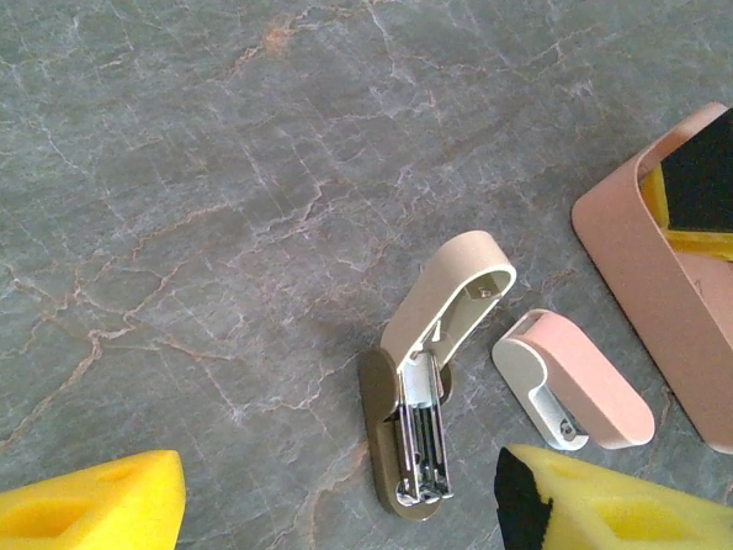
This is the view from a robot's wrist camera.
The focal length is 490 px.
<question>How far is the beige mini stapler @ (405, 373) displaced sideways from the gripper fingers? Use cm. Count right as positive.</question>
<answer>2.5</answer>
<question>How far must the jaws travel forward to reach the level of the beige mini stapler @ (405, 373)? Use cm.</question>
<answer>8.0</answer>
